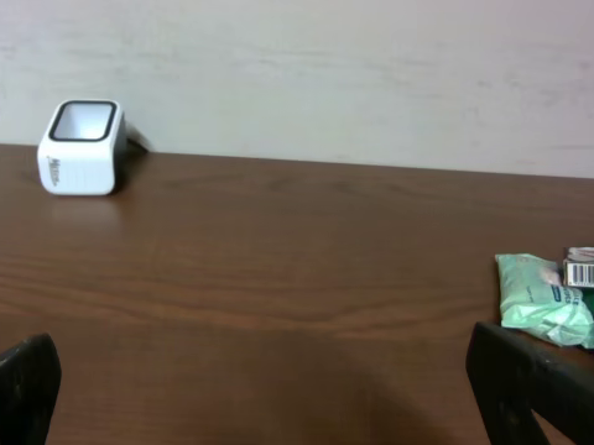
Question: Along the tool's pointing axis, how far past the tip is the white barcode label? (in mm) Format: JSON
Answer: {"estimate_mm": 209}

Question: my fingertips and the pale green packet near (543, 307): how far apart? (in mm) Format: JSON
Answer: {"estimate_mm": 321}

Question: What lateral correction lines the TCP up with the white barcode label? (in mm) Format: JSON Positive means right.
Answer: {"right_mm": 272}

